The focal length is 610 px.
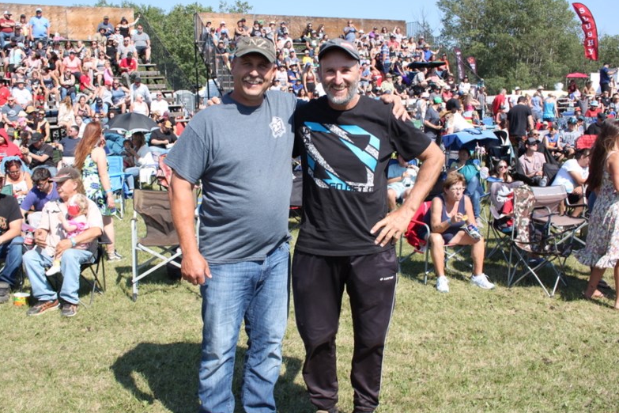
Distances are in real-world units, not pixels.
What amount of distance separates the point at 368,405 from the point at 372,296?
0.62m

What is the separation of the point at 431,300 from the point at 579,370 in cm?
170

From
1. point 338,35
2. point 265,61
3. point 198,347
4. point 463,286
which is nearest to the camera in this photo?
point 265,61

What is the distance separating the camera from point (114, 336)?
482cm

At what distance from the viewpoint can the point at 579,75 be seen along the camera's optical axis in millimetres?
35655

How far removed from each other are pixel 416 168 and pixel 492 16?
169 ft

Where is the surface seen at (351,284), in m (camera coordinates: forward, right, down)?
(3.10, 0.21, 0.39)

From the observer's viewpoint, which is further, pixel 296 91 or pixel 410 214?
pixel 296 91

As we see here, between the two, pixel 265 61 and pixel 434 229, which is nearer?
pixel 265 61

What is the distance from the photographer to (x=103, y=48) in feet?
62.4

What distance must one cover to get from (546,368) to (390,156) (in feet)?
7.09

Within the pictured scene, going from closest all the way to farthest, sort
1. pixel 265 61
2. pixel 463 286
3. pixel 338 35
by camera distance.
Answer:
1. pixel 265 61
2. pixel 463 286
3. pixel 338 35

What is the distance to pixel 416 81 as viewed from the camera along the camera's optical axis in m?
20.9

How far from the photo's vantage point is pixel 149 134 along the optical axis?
12.2m

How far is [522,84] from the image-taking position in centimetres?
5454

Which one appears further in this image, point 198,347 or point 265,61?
point 198,347

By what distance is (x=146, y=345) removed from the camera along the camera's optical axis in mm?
4646

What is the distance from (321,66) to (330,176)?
0.53 m

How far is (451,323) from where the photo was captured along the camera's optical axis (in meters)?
5.11

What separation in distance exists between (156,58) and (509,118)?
1235 centimetres

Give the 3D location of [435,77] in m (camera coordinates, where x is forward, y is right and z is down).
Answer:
(21.71, 4.46, -4.56)

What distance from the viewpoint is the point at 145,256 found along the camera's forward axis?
709 cm

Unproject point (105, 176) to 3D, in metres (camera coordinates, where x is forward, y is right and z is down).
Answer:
(6.89, -2.31, -0.34)
